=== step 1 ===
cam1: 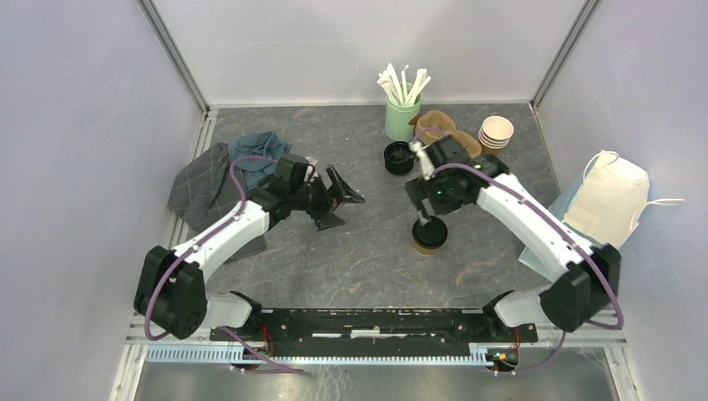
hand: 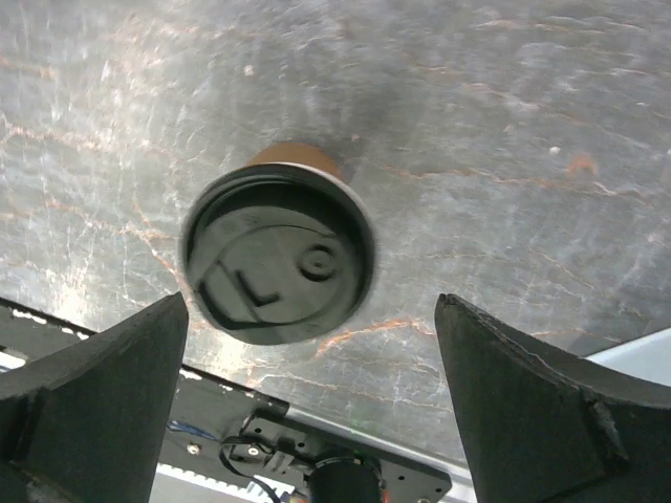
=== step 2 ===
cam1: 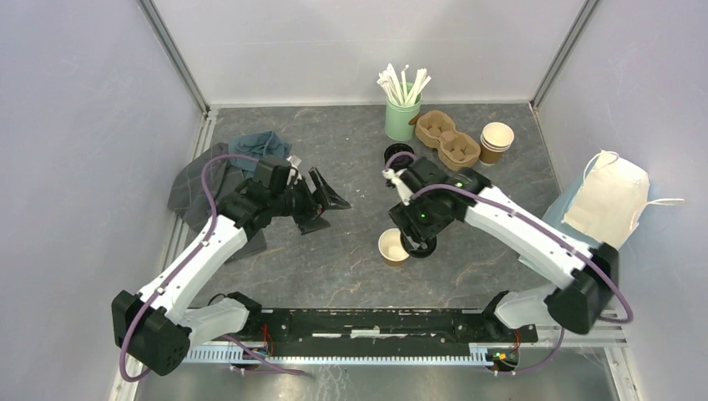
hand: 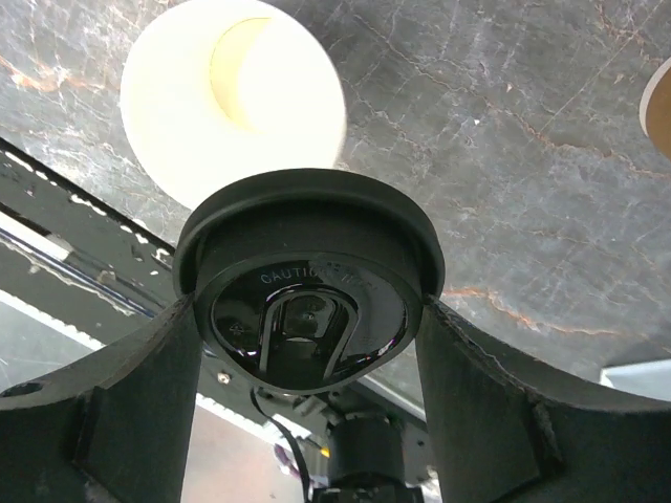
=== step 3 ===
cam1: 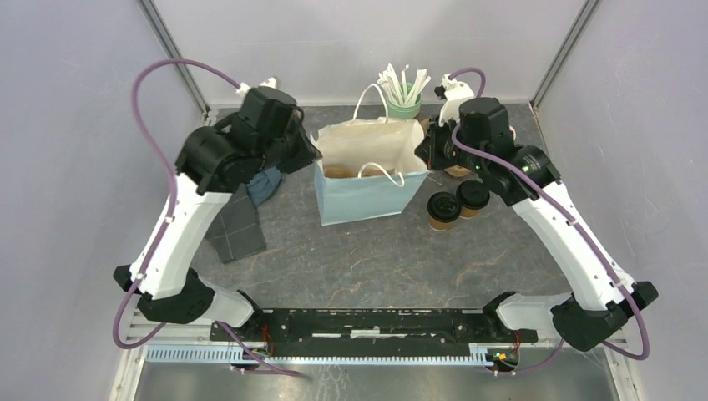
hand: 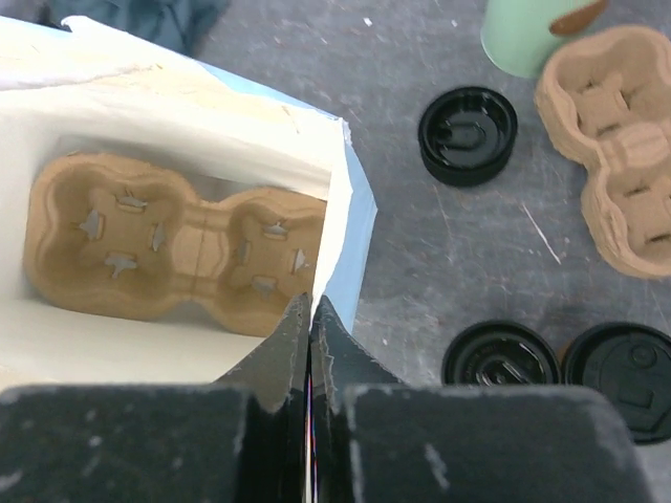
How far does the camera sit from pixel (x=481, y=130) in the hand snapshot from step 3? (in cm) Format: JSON {"estimate_cm": 44.4}
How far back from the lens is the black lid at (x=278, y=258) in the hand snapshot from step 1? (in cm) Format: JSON {"estimate_cm": 18.7}
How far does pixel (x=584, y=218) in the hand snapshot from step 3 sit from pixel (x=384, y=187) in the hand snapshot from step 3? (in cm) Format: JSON {"estimate_cm": 19.9}
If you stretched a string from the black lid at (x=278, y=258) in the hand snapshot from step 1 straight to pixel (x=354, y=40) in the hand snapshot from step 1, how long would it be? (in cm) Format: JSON {"estimate_cm": 14.0}
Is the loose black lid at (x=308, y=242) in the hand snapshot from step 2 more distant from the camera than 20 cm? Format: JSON {"estimate": false}
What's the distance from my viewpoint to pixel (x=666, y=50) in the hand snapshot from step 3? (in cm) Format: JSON {"estimate_cm": 39.4}
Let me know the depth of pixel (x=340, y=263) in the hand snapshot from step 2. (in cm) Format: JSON {"estimate_cm": 12.1}
